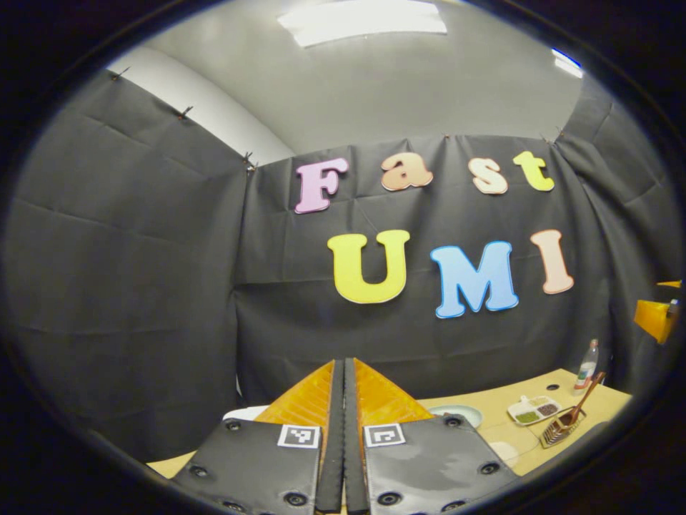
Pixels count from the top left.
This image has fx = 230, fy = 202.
Q1. Tell me if the surface at 244,199 is farther away than the surface at 514,215.
A1. yes

Q2. Which of the surface at 429,305 and the surface at 247,186 is at the front, depth-wise?
A2. surface at 429,305

Q3. does the camera sit more than 0.9 m from the surface at 233,131
A3. yes

Q4. For this image, is the surface at 245,145 less than 5 m away from the camera?
A4. yes

Q5. Guess how far the surface at 224,151 is from the lens. In m, please.
A5. 1.13

